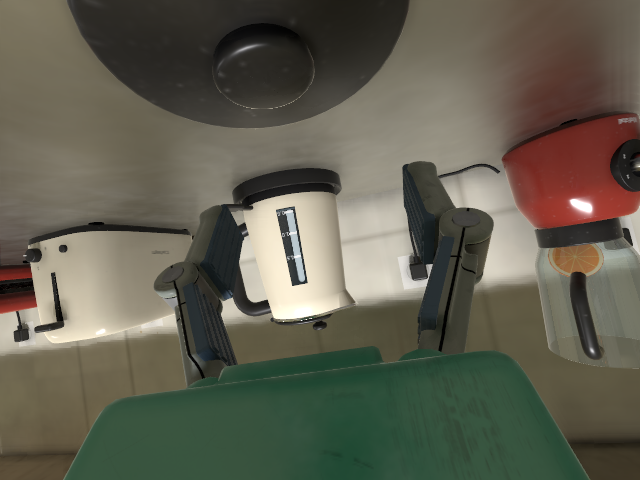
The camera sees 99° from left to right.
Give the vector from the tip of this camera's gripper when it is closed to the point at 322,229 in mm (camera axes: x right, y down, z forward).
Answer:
(5, -3, 273)

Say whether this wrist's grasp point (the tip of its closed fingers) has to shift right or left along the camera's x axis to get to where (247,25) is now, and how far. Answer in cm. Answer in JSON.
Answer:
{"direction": "left", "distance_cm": 2.9}

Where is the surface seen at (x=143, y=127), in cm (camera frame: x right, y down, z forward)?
(-14.2, -9.0, 21.8)

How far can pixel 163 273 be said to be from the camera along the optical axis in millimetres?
98

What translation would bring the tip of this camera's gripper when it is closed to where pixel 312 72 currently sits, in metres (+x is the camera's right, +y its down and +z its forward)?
(-0.002, -0.071, 0.009)

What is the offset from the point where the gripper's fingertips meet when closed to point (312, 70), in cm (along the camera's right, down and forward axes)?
(-0.2, -7.2, 0.8)

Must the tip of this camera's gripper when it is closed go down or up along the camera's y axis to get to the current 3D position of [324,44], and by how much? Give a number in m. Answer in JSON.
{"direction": "up", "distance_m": 0.084}

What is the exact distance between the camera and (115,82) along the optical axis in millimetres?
167

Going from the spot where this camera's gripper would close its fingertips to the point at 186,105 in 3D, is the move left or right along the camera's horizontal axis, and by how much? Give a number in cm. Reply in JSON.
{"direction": "left", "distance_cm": 7.8}

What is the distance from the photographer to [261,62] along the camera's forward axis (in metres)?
0.121

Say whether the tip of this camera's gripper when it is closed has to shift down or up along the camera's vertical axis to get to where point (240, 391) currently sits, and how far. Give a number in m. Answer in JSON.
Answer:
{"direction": "down", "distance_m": 0.037}

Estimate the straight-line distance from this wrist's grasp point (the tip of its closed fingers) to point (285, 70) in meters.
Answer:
0.070

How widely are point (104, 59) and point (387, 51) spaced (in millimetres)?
138

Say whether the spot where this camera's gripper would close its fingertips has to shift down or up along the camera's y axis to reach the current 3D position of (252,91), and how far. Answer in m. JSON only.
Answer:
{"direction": "up", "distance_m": 0.064}

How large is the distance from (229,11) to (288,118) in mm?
92

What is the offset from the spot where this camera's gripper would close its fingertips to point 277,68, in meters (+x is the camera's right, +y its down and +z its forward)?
(-0.018, -0.068, 0.000)

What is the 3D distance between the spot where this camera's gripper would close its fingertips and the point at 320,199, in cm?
27.8

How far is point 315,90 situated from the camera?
0.558 ft

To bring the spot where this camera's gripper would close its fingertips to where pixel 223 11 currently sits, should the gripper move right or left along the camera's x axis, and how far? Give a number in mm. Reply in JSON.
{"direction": "left", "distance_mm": 37}

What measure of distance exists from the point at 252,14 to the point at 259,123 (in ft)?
0.295
